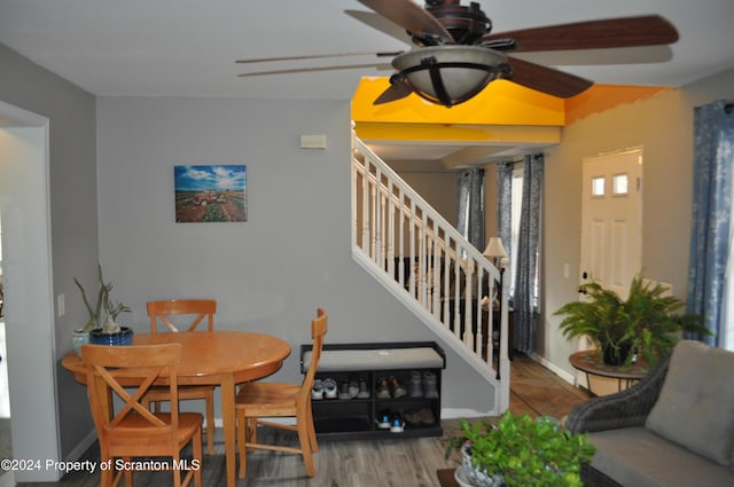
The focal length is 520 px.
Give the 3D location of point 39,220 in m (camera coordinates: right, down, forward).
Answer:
(-1.93, -0.13, 3.08)

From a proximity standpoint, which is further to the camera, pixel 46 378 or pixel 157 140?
pixel 157 140

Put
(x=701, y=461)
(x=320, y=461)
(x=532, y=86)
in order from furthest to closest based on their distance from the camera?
1. (x=320, y=461)
2. (x=701, y=461)
3. (x=532, y=86)

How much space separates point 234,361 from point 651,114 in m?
3.41

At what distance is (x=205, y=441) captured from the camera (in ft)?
12.2

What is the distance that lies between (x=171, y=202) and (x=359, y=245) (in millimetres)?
1578

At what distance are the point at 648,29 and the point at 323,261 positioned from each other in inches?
116

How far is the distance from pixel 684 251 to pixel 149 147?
3.85 m

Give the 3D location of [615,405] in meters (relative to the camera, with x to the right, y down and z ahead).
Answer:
(1.33, 0.86, 2.80)

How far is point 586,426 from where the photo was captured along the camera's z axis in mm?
2746

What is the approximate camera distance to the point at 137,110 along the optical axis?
12.7ft

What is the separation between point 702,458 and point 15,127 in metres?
4.00

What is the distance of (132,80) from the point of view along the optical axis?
11.3 feet

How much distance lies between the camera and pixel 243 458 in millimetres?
3174

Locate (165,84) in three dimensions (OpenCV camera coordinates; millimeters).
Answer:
(-1360, -1077, 3535)

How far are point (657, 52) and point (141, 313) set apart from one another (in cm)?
380

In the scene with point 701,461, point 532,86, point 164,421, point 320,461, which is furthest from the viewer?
point 320,461

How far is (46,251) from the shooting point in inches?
122

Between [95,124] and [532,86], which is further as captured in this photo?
[95,124]

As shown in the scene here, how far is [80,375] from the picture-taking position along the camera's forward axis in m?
2.92

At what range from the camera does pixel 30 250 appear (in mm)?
3092

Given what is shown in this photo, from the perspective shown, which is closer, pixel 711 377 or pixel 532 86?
pixel 532 86

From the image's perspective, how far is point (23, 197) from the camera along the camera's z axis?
3.07 m
